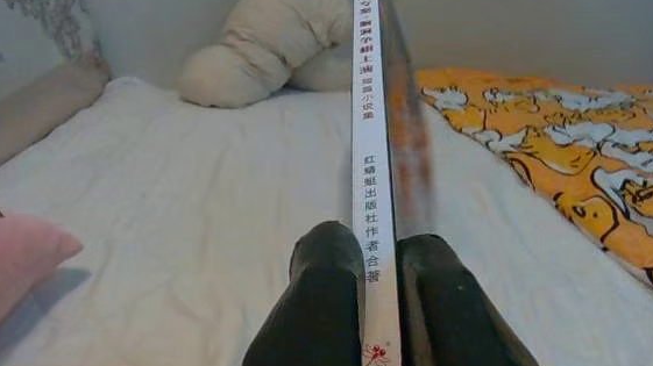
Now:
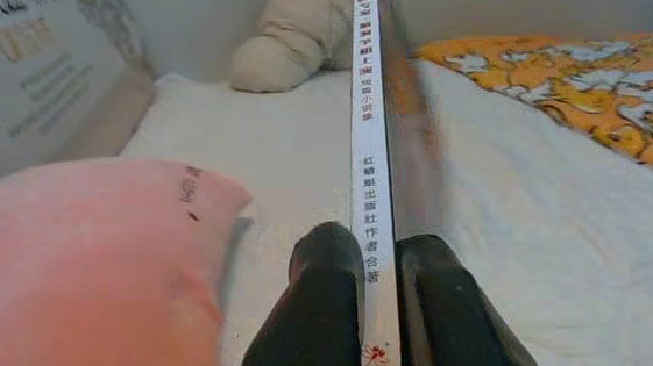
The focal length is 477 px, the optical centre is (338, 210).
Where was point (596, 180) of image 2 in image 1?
[544, 264]
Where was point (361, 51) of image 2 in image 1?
moved
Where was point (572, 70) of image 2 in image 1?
[556, 119]
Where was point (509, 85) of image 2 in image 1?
[482, 128]
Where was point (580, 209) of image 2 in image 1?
[512, 304]
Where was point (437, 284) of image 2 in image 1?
on the gripper
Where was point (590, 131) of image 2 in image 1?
[555, 198]
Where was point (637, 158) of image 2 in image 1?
[600, 242]
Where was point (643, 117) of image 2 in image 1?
[619, 188]
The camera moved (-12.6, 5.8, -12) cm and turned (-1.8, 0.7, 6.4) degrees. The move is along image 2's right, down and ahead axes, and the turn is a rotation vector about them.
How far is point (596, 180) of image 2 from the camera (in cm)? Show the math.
In image 1: (544, 264)
Lens distortion: small
With the camera's turn undone = (544, 264) rotated by (1.8, -0.7, -6.4) degrees = (541, 226)
Shift in x = 541 - 596 = -55 px
Pixels from centre = 541 - 338 = 203 px
Depth = (focal length * move right - pixels from centre * move ahead) / shift = (477 * (-12.6) - 203 * (-12)) / (-55) = (-6010.2 - (-2436)) / (-55) = -3574.2 / (-55) = 65.0 cm
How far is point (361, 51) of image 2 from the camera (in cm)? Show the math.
In image 1: it moved, so can't triangulate
Depth by eye ≈ 14.3 cm
